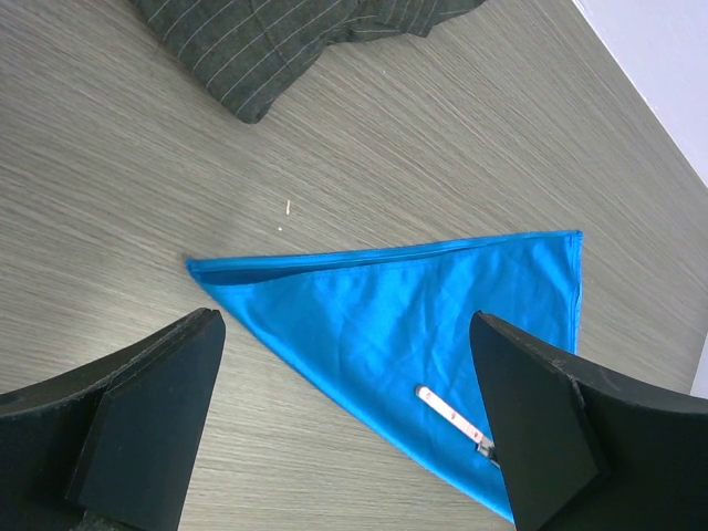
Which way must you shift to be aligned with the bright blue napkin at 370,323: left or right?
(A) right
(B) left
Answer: A
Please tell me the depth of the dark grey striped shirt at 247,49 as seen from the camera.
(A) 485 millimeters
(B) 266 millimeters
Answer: B
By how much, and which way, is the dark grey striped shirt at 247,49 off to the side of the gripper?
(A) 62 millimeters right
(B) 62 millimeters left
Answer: B
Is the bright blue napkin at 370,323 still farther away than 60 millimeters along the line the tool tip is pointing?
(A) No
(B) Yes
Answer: B
